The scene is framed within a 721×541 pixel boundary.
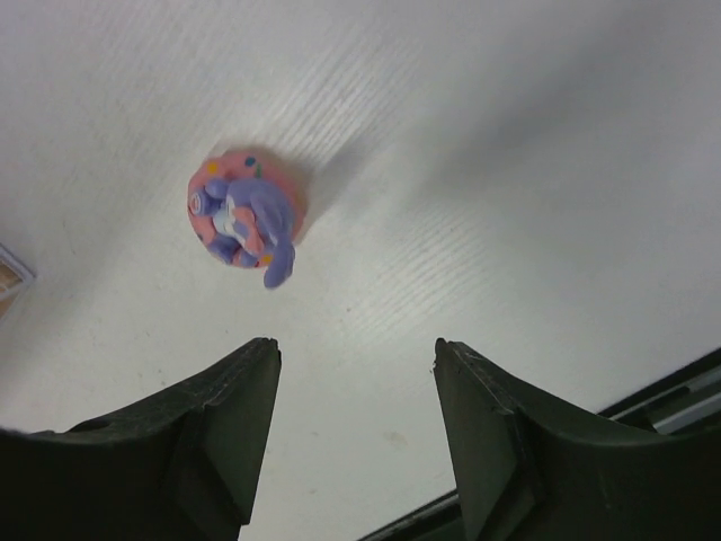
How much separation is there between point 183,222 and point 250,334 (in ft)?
0.26

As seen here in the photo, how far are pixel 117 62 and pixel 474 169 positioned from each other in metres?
0.19

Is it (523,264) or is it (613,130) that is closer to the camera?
(613,130)

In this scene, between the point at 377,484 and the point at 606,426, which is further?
the point at 377,484

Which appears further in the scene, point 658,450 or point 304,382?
point 304,382

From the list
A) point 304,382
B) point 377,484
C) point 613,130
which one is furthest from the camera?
point 377,484

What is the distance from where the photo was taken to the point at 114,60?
0.750ft

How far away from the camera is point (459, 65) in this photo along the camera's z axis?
0.20 meters

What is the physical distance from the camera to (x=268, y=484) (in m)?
0.33

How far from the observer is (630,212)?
212 mm

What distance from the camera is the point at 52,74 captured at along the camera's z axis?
23.8cm

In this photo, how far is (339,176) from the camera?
0.23 metres

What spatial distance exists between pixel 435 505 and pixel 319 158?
0.25 meters

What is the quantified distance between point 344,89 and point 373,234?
0.07 metres

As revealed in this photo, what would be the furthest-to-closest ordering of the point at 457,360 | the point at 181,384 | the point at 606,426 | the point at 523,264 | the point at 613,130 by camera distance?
the point at 523,264 > the point at 613,130 > the point at 457,360 > the point at 181,384 > the point at 606,426

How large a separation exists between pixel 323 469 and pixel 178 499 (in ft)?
0.87

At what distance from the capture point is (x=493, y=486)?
0.285 ft

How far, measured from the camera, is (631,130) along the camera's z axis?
0.20 metres

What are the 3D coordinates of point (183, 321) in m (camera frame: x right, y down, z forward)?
(-0.113, 0.034, 0.285)

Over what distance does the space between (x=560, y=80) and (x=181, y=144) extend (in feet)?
0.63

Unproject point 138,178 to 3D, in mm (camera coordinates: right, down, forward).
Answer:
(-126, -52, 252)

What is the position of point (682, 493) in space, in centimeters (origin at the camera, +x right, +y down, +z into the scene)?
(3.0, 2.1, 4.1)

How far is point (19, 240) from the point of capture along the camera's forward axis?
0.930 ft
